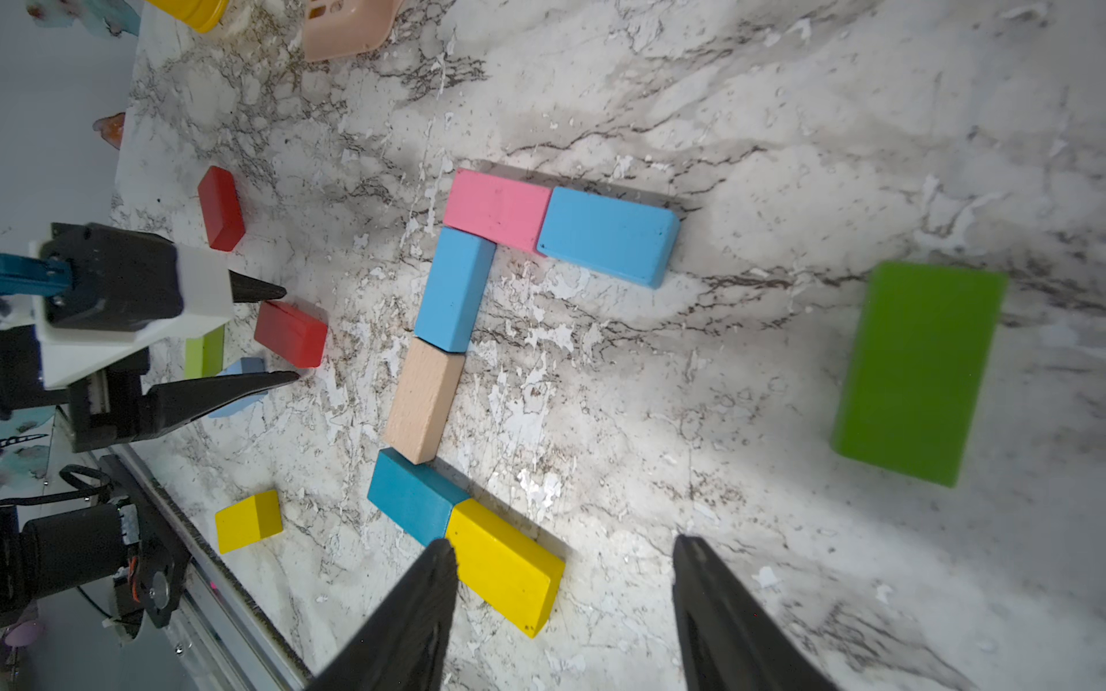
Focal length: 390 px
Width of the spare red block at (291, 334) please.
A: 0.06 m
B: 0.04 m
C: 0.01 m
D: 0.02 m
B: 0.04 m
How far is the green block at (919, 371) located from the spare red block at (291, 334)?
A: 0.14 m
B: 0.33 m
C: 0.50 m
D: 0.21 m
B: 0.33 m
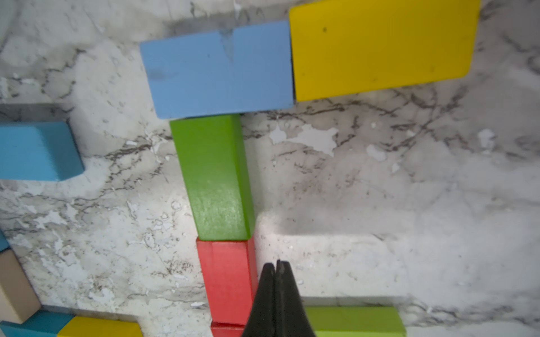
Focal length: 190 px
How far is the yellow block at (379, 50) located from the green block at (215, 177)?
A: 0.08 m
B: 0.12 m
A: 0.08 m
